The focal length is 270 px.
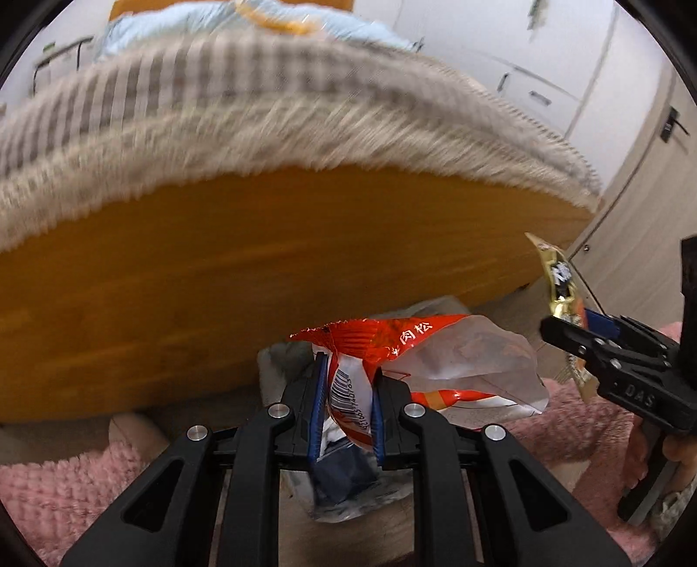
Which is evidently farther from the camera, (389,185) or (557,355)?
(557,355)

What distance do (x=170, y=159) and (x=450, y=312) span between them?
1.135 ft

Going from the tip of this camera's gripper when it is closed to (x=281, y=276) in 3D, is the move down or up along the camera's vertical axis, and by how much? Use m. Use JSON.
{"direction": "up", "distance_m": 0.047}

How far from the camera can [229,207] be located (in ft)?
0.410

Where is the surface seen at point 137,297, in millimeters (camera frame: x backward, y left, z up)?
(-140, 138, -3)

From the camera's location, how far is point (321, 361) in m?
0.104

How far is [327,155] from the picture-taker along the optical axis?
0.120 meters

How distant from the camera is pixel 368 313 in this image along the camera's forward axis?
0.311m

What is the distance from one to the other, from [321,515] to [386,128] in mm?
317

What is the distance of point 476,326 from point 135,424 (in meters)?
0.450

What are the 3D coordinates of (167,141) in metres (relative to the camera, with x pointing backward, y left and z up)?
(-0.084, 0.077, 0.066)

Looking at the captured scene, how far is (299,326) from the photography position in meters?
0.266

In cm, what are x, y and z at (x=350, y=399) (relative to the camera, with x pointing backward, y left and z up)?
(-9.5, -0.2, -4.0)

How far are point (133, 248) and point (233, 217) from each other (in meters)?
0.061

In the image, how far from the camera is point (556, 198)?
271mm

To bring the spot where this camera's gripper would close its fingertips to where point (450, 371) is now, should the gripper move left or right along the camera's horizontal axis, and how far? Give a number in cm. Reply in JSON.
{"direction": "right", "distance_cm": 4.3}

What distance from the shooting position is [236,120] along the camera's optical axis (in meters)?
0.094

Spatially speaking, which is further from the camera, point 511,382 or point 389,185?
point 389,185

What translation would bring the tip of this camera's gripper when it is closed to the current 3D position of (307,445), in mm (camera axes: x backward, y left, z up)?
(67, 10, -6)

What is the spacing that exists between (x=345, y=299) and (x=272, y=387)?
0.116 meters

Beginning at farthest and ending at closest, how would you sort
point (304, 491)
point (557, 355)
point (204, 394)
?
point (557, 355) > point (204, 394) > point (304, 491)

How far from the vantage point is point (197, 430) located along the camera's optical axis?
6.1cm

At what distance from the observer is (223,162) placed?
4.00 inches

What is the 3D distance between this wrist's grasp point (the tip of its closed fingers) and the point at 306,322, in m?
0.140

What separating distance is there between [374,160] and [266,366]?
0.725 ft

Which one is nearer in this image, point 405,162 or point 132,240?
point 132,240

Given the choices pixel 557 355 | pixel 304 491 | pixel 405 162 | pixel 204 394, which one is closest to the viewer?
pixel 405 162
